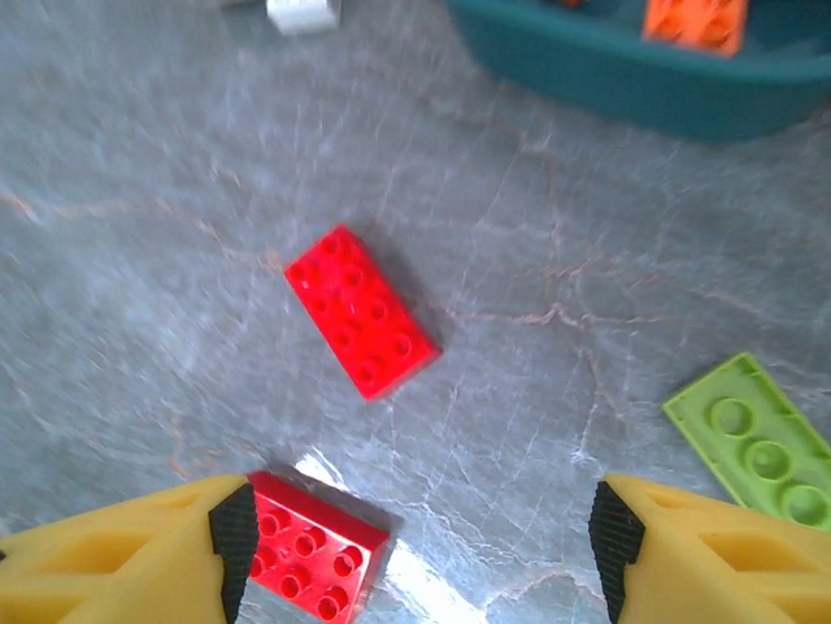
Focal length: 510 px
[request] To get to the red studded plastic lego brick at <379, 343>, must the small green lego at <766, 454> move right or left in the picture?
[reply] Left.
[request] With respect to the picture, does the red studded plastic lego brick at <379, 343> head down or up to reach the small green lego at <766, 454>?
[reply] Down.
